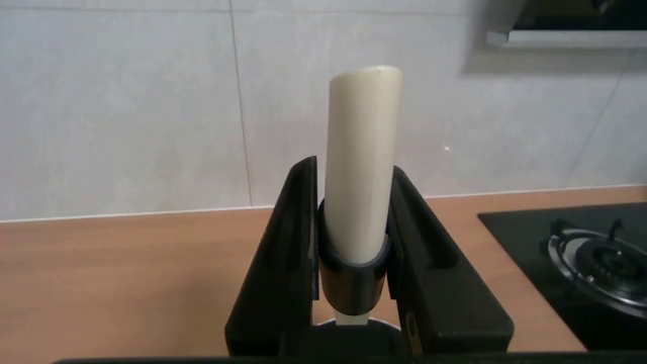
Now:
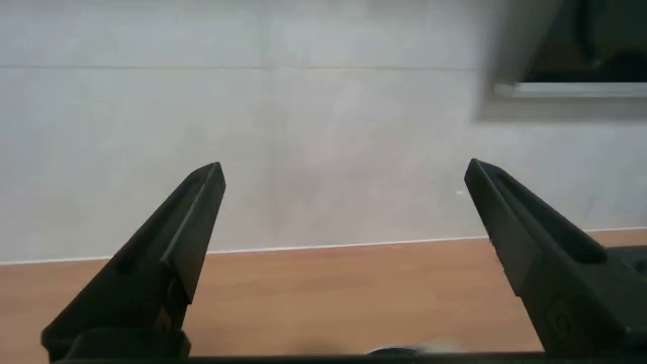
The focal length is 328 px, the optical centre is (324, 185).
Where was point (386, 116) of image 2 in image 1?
[366, 67]
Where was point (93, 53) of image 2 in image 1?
out of view
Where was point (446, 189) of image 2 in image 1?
[429, 146]
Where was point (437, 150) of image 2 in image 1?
[420, 104]
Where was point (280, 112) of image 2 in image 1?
[250, 62]
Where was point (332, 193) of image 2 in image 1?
[309, 150]
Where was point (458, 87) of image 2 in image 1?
[445, 35]
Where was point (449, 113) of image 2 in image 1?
[434, 65]
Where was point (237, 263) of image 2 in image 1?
[211, 222]
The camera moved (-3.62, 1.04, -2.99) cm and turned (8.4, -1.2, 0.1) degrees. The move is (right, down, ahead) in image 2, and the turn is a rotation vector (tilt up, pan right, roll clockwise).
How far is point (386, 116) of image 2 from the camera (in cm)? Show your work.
In image 1: (366, 67)
Lens distortion: small
Without the rotation = (366, 67) rotated by (-8.4, 1.2, -0.1) degrees = (371, 119)
Shift in x = 371 - 386 = -15 px
Pixels from centre = 371 - 324 = 47 px
Depth = (focal length * move right - pixels from centre * move ahead) / shift = (328 * (-3.62) - 47 * (-2.99)) / (-15) = (-1187.36 - (-140.53)) / (-15) = -1046.83 / (-15) = 69.8 cm
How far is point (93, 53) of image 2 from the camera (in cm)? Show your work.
In image 1: out of view, so can't triangulate
Estimated depth ≈ 56.0 cm
